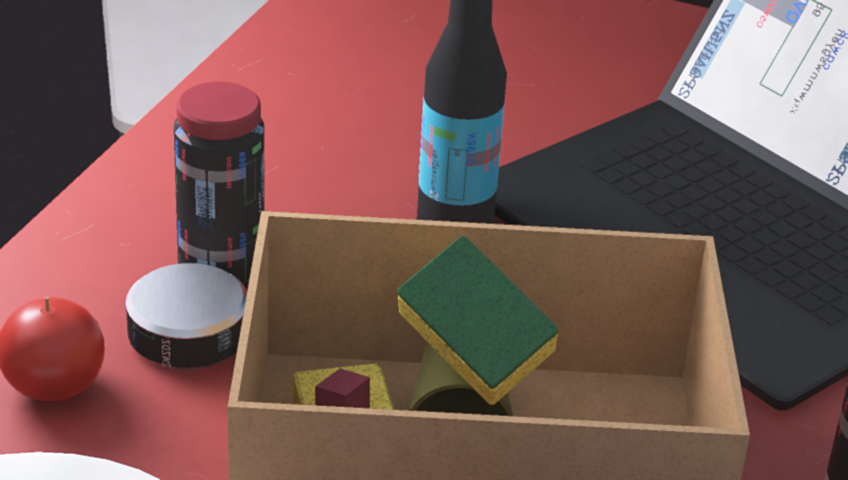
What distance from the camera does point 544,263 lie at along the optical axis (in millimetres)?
1220

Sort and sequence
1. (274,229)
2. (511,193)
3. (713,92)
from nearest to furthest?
(274,229), (511,193), (713,92)

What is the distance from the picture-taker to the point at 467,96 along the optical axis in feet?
4.315

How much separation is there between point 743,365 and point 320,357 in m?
0.295

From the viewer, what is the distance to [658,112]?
155.1cm

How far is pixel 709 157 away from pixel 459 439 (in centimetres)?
52.4

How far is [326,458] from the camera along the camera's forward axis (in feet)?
3.493

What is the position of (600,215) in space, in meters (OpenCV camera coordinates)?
(0.137, -0.019, 1.418)

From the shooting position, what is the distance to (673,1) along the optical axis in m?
1.747

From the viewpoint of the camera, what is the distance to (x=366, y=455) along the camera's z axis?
1.063 m

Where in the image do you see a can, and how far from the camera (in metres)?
(186, 316), 1.249 metres

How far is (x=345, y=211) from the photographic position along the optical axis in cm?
142.6

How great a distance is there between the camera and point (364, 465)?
42.01 inches

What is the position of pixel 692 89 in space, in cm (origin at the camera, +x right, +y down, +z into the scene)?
(22.8, -12.8, 155.1)

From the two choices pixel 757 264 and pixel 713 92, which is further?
pixel 713 92

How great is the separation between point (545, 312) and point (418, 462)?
21.4 centimetres

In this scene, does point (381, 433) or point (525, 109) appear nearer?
point (381, 433)

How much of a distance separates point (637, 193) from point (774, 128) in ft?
0.460

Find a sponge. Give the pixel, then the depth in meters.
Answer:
[477, 319], 1.128 meters
